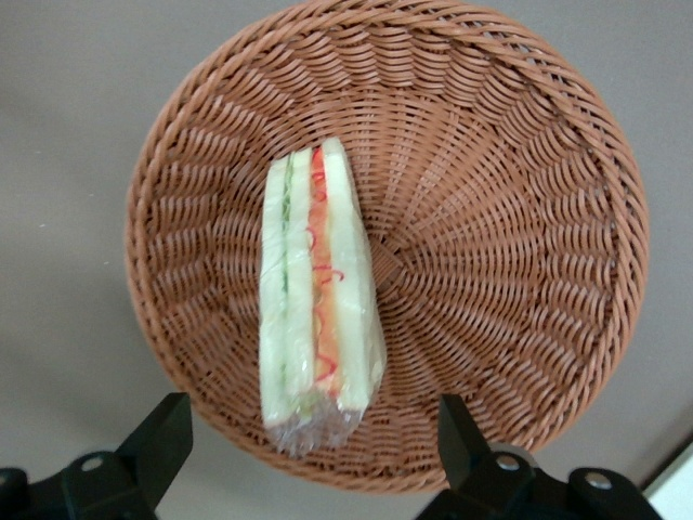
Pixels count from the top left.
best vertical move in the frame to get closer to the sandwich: up
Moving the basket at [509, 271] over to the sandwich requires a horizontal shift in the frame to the left.
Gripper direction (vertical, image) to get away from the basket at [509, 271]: down.
